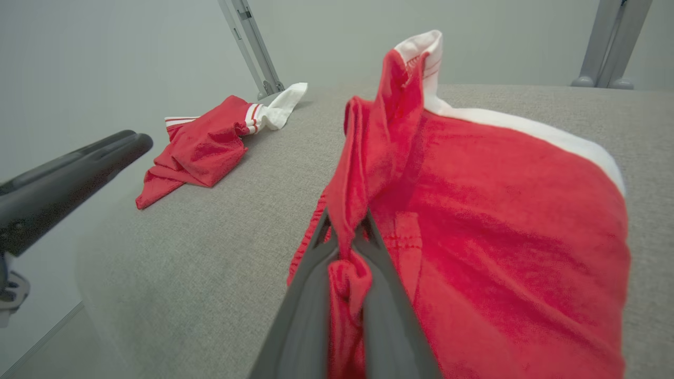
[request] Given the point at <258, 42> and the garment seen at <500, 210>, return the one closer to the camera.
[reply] the garment seen at <500, 210>
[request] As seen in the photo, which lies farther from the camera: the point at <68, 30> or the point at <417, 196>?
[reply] the point at <68, 30>
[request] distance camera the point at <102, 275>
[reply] 28.8 cm
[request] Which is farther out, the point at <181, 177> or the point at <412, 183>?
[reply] the point at <181, 177>
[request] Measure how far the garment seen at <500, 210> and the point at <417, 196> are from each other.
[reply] 3.8 cm
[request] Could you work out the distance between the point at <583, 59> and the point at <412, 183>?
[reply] 65.2 cm
